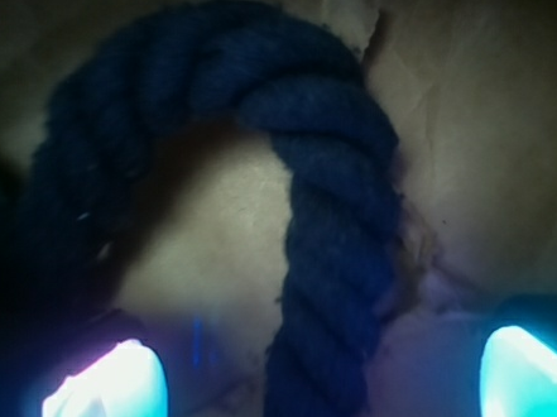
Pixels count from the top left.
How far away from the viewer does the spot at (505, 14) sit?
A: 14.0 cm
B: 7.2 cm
B
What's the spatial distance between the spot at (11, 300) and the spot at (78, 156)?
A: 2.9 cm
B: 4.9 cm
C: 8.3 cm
A
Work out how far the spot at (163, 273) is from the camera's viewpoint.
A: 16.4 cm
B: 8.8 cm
B
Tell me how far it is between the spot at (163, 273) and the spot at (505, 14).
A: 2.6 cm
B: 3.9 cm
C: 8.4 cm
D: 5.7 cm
C
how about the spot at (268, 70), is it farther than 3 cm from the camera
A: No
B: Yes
B
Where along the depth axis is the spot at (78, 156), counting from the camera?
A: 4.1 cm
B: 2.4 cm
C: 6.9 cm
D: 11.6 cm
C
